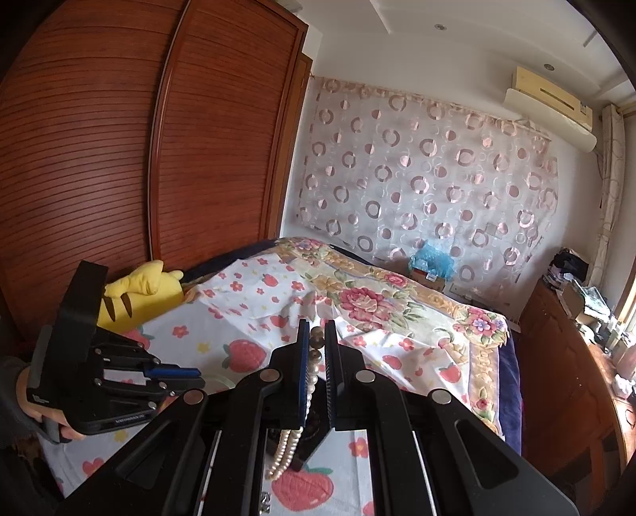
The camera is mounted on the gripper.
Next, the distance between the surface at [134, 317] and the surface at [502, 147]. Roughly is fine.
Roughly 8 ft

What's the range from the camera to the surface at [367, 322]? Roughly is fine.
Roughly 3 ft

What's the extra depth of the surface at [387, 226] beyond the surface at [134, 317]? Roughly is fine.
Roughly 5 ft

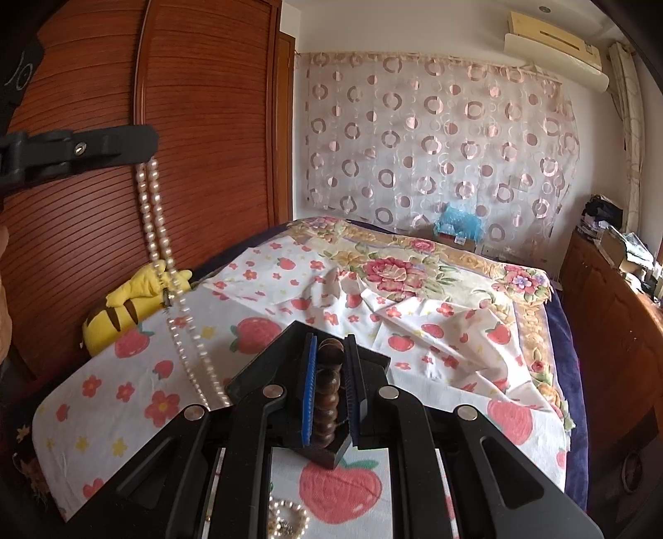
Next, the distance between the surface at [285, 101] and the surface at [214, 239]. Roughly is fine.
Roughly 5 ft

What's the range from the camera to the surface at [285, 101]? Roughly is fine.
Roughly 6 ft

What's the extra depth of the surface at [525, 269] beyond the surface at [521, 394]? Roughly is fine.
Roughly 2 ft

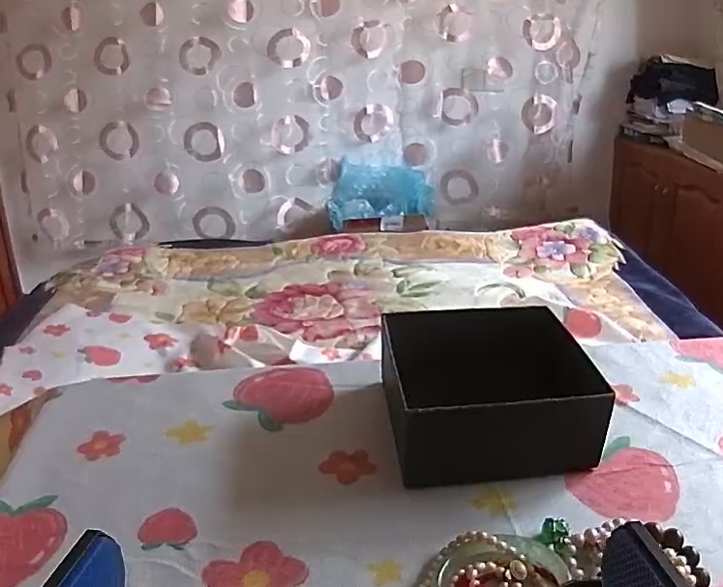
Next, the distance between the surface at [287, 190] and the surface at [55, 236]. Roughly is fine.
Roughly 3 ft

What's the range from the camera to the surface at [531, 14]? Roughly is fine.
Roughly 7 ft

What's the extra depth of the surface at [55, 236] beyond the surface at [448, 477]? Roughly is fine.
Roughly 6 ft

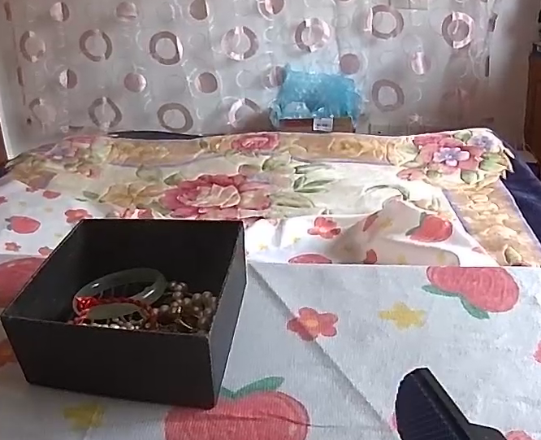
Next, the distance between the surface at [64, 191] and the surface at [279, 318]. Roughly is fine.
Roughly 3 ft

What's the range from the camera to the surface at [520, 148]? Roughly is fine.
Roughly 7 ft

